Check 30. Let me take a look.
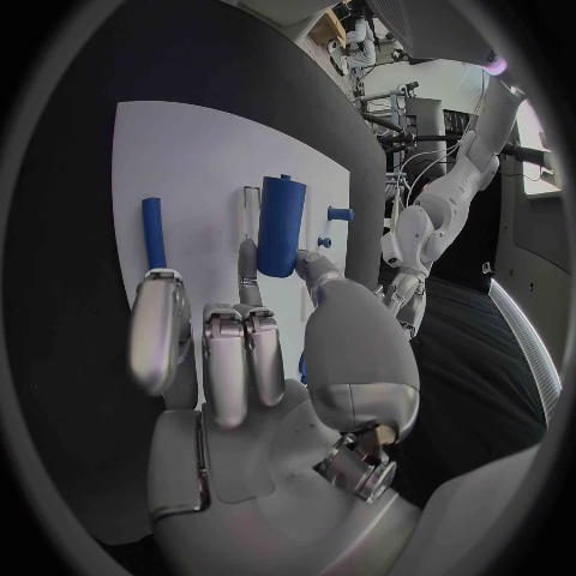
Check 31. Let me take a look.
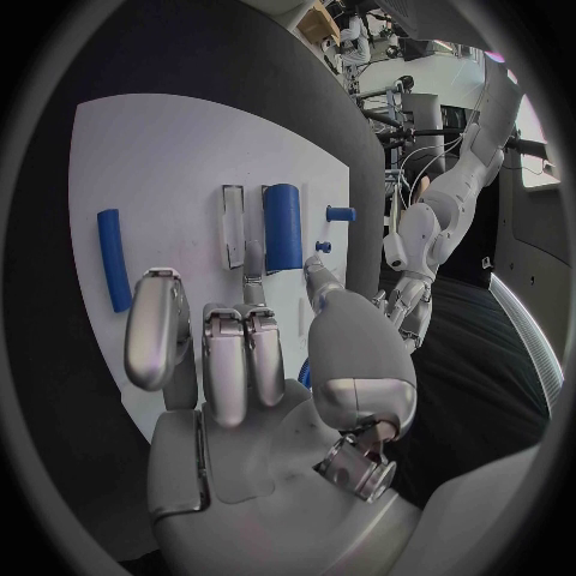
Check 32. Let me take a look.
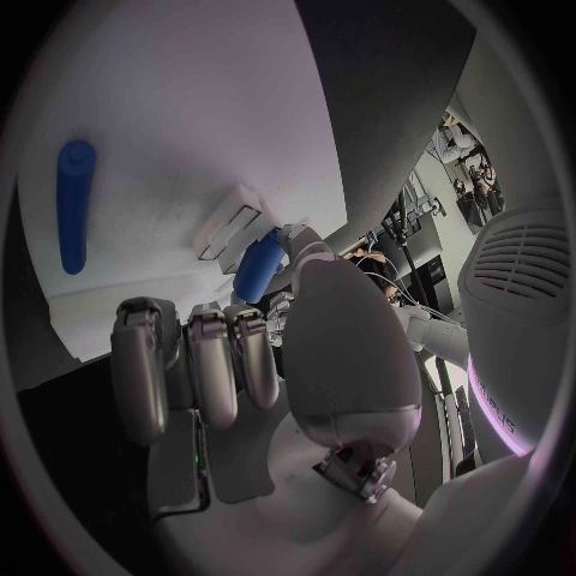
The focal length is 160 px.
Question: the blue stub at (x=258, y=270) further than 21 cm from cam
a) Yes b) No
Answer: b

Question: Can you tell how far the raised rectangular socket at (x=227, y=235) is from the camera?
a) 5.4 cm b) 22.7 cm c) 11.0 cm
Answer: c

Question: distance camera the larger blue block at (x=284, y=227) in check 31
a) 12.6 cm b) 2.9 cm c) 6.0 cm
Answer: a

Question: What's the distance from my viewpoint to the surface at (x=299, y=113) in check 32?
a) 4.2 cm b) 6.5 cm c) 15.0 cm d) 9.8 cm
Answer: b

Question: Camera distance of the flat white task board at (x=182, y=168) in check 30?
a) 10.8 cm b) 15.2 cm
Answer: a

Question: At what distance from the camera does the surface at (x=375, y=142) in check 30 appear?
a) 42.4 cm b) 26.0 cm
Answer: a

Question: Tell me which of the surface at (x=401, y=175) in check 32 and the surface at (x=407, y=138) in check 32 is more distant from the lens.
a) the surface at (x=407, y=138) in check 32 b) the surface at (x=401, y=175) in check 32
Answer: b

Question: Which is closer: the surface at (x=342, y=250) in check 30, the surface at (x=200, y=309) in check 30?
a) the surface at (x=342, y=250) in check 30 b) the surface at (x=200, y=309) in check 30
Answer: b

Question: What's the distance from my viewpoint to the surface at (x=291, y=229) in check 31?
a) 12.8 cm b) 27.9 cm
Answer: a

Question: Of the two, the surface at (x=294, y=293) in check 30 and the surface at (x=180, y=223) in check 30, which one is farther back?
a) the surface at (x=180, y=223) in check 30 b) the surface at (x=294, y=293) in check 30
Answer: b

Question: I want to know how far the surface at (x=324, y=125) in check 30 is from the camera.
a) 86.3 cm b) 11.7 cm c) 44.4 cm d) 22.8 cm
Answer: d

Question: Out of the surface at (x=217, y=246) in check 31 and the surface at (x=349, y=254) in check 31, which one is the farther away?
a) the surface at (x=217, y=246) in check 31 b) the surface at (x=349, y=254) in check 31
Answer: b

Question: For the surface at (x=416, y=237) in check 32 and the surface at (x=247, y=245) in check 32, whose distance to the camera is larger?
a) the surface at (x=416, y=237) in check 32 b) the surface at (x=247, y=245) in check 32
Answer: a

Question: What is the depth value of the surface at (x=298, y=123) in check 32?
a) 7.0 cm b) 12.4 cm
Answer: a

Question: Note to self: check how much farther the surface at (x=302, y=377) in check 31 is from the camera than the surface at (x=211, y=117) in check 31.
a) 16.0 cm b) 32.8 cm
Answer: a

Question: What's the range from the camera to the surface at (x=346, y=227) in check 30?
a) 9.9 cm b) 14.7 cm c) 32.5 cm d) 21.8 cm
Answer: c

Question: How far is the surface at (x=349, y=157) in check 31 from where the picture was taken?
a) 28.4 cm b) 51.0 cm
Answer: a

